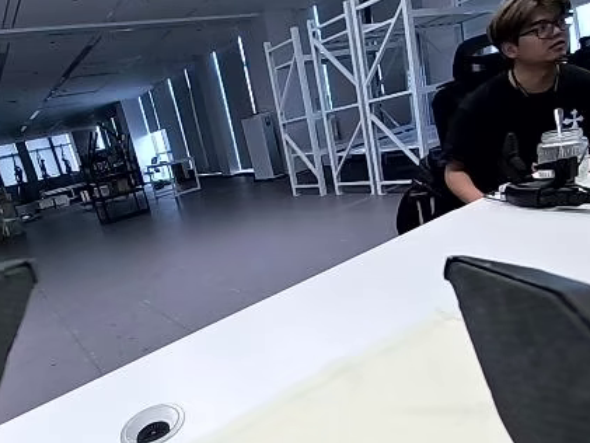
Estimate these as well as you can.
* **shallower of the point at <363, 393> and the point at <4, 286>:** point at <4, 286>
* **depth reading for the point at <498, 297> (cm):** 8
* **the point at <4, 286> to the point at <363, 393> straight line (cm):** 38
